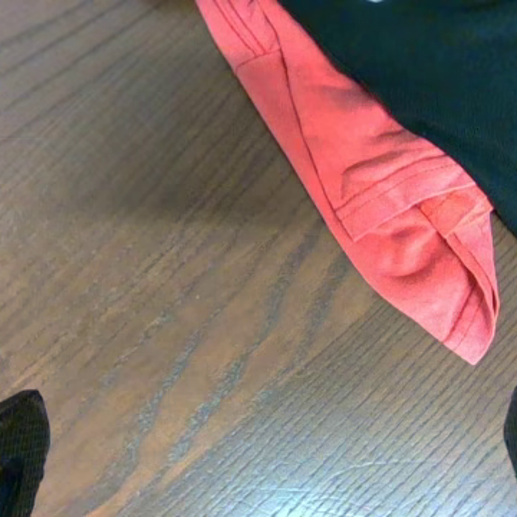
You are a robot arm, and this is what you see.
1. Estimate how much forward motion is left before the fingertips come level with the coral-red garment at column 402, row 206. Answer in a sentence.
Counting only the direction the gripper points, the coral-red garment is ahead of the jaw tips by 13.2 cm.
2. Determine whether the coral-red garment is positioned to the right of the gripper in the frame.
Yes.
